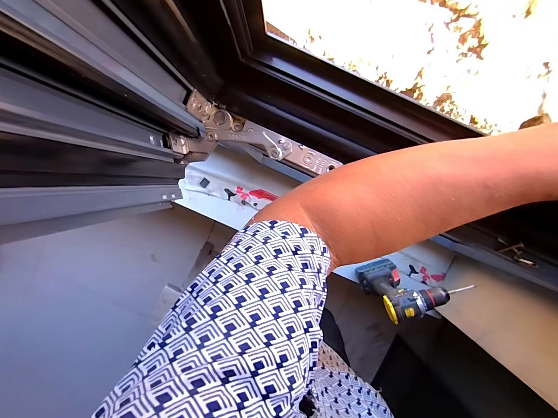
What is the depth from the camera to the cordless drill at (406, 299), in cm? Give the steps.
Edges: (355, 269), (475, 286)
True size across the view ≈ 32.7 cm
Apparent size = √((475 − 355)² + (286 − 269)²) = 121 px
Focal length ≈ 260 px
Depth = focal length × true size / apparent size = 260 × 32.7 / 121 = 70.3 cm
